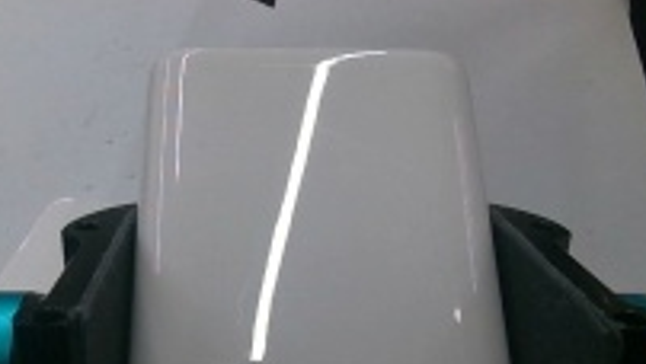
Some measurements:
(1) Guess how far the white charger seen at x=305, y=244 is from the lens.
Options: 363 millimeters | 173 millimeters | 82 millimeters
Solution: 82 millimeters
(2) Does point x=225, y=199 fall at a range of less than 30 millimeters from the camera?
Options: No | Yes
Solution: No
(3) Check whether the distance from the camera to point x=238, y=359 is below 150 millimeters.
Options: Yes | No
Solution: Yes
(4) Report the depth value at point x=209, y=266.
Options: 80 millimeters | 156 millimeters
Solution: 80 millimeters
(5) Camera distance of point x=257, y=359?
Options: 107 millimeters | 76 millimeters
Solution: 76 millimeters
(6) Compute the depth of point x=487, y=78 in camera coordinates.
Options: 1094 millimeters | 576 millimeters | 303 millimeters
Solution: 303 millimeters
